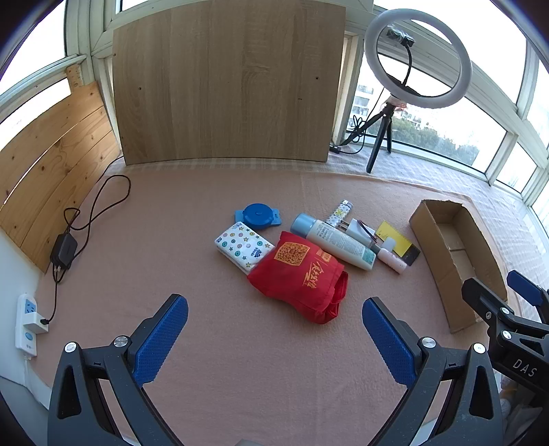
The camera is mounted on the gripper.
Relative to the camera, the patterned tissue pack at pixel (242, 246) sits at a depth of 29.4 cm.
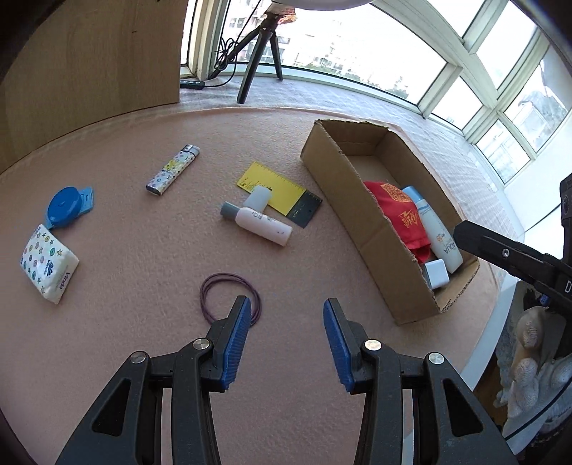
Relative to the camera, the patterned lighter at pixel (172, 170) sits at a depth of 21.1 cm.
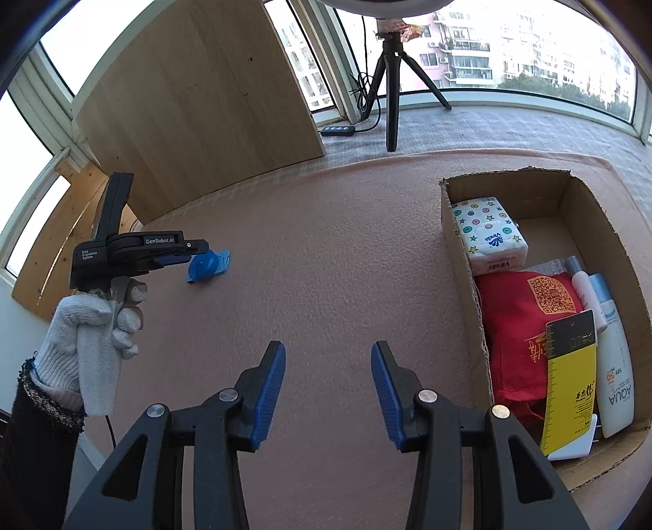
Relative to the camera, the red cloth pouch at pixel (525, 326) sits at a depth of 12.7 cm.
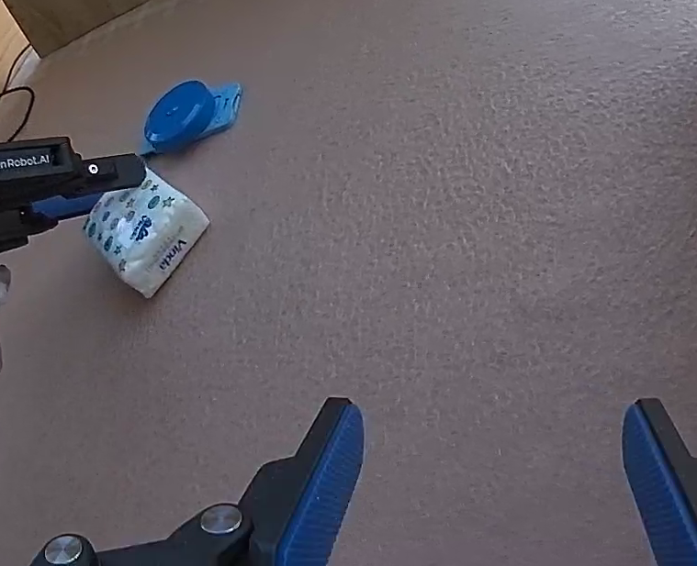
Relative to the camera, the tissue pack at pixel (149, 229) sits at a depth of 28.6 cm.
